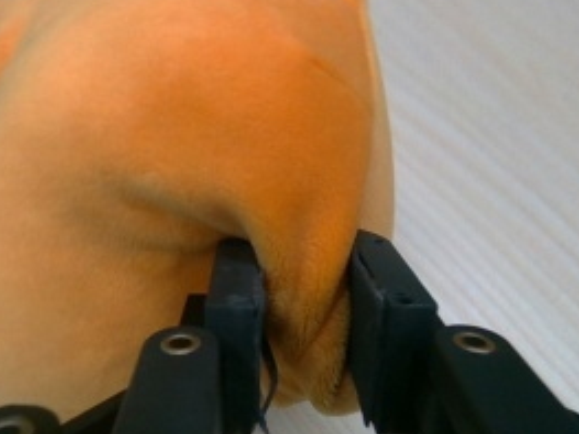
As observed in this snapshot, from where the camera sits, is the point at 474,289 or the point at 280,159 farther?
the point at 474,289

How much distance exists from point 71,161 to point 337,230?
0.049 m

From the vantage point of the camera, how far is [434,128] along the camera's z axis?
24.2 centimetres

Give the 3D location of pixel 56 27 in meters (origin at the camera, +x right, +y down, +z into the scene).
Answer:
(-0.042, -0.034, 0.084)

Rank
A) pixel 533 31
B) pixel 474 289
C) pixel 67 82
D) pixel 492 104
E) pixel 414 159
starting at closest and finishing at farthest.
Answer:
pixel 67 82 → pixel 474 289 → pixel 414 159 → pixel 492 104 → pixel 533 31

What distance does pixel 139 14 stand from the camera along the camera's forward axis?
0.082 meters

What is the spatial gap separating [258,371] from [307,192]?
33mm

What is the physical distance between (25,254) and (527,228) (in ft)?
0.698

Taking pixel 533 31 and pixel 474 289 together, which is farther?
pixel 533 31

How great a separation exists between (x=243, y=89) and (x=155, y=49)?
1.6 cm

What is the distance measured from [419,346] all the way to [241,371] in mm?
29

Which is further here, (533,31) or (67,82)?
(533,31)

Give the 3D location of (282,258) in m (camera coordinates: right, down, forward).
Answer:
(-0.001, 0.008, 0.088)

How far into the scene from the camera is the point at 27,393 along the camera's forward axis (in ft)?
0.290

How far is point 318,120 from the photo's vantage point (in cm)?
8.9

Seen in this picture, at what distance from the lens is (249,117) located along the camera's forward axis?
8.4 centimetres

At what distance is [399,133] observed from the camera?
237 mm

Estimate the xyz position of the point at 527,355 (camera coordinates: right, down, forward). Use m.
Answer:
(0.097, 0.057, 0.200)

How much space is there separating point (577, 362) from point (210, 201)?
0.619 feet

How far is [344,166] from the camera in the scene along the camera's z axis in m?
0.092

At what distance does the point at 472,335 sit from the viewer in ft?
0.241

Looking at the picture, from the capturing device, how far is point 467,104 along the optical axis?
0.827 feet

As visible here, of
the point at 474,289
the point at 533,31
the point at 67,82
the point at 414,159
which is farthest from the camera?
the point at 533,31
